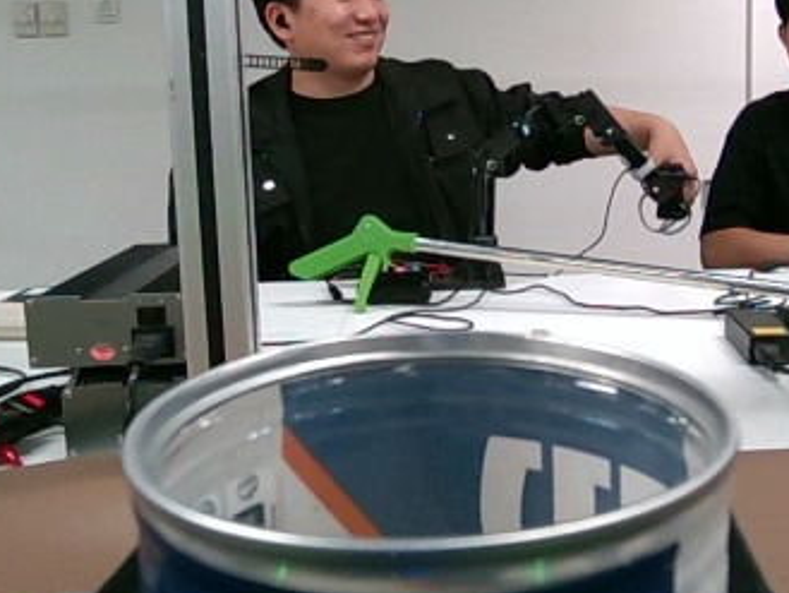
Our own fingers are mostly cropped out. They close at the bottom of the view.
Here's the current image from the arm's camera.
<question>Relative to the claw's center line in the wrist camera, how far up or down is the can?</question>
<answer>up 3.3 centimeters</answer>
